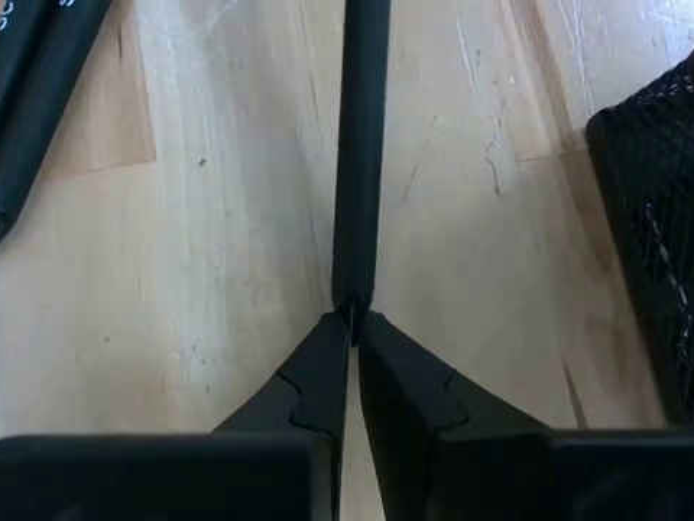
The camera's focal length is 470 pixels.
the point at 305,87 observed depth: 12 centimeters.
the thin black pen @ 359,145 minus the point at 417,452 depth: 4 centimeters.
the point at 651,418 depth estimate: 12 centimeters.
